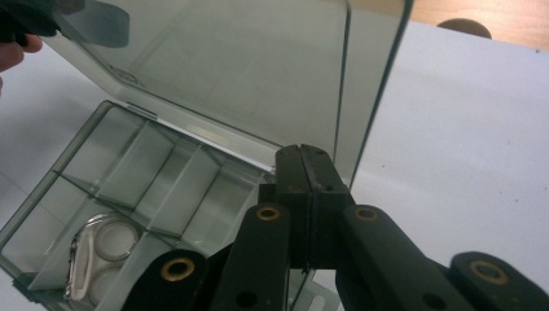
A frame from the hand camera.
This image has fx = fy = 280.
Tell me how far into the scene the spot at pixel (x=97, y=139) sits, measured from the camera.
From the lens, the spot at pixel (x=97, y=139) is about 215 millimetres away.
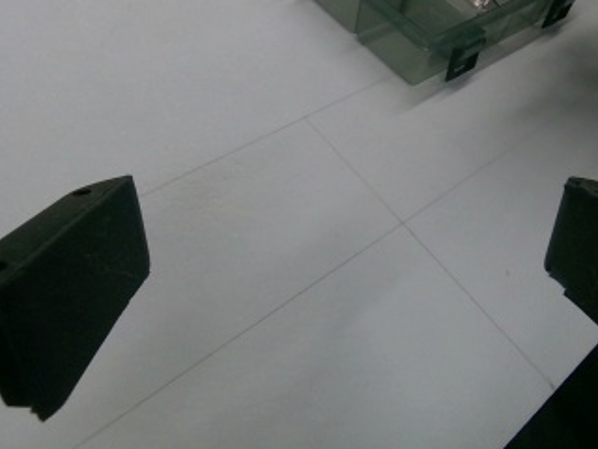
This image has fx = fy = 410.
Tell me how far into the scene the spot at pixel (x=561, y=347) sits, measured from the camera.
From the lens, the spot at pixel (x=561, y=347) is about 194 millimetres away.
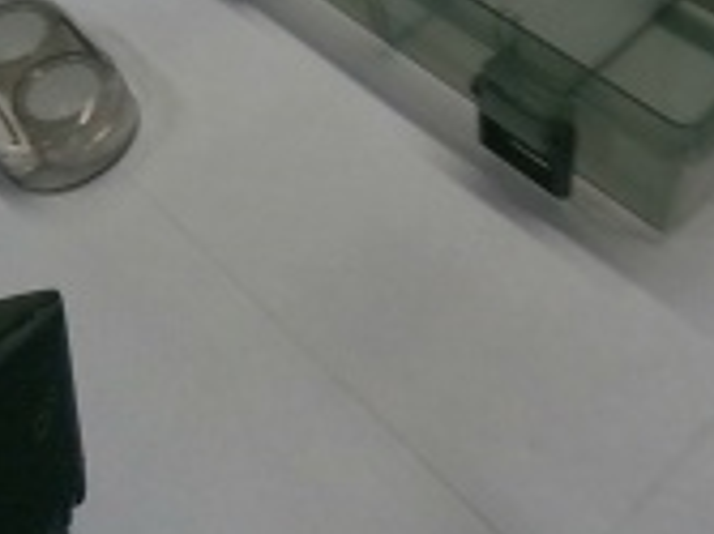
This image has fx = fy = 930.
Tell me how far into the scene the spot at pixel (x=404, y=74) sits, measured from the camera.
From the lens, the spot at pixel (x=404, y=74) is about 253 millimetres away.
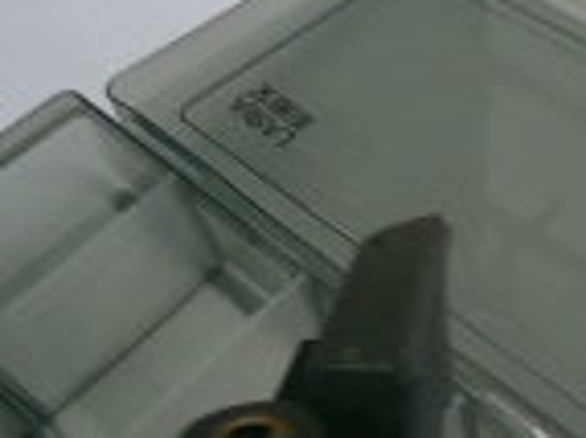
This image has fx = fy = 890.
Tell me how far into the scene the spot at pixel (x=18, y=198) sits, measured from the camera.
From the lens, the spot at pixel (x=18, y=198) is about 269 millimetres away.
